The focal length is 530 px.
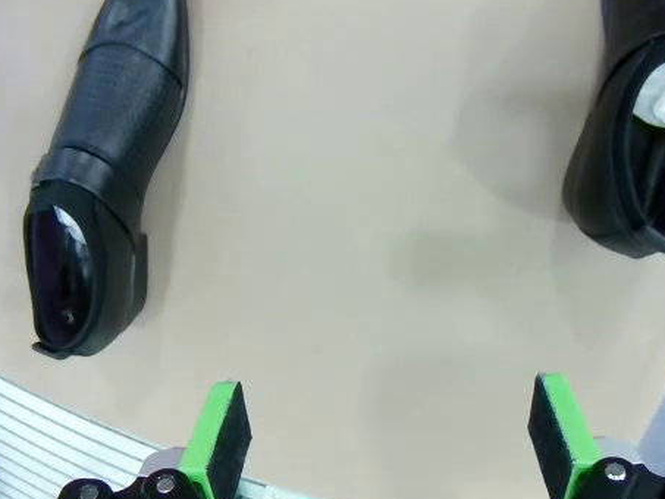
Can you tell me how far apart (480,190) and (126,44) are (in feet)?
0.833

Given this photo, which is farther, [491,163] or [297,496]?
[297,496]

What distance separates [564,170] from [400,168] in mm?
113

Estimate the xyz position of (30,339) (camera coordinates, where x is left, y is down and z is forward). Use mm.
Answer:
(279, 83, 433)

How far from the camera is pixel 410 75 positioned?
13.18 inches

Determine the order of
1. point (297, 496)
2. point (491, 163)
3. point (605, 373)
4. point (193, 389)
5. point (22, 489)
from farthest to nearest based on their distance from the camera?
point (22, 489)
point (297, 496)
point (193, 389)
point (605, 373)
point (491, 163)

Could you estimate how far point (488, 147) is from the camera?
339 millimetres

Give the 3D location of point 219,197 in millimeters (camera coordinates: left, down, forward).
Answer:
(81, -37, 373)

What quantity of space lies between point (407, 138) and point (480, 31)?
0.088 metres

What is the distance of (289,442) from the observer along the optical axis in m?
0.417

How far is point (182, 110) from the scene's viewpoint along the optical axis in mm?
355

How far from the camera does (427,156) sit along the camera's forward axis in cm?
34.6

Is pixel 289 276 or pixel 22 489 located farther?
pixel 22 489

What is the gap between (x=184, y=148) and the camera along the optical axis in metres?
0.368

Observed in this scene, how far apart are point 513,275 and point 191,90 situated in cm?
26.1

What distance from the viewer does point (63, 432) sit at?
0.627 metres

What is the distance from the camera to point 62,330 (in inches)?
12.46

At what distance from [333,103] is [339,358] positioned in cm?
18.4

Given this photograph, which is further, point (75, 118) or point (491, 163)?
point (491, 163)

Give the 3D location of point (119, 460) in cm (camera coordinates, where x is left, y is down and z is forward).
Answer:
(28.0, 27.2, 62.1)

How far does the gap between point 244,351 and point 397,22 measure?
0.262m

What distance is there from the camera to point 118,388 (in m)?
0.429

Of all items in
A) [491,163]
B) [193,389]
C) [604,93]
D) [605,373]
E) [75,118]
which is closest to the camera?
[604,93]
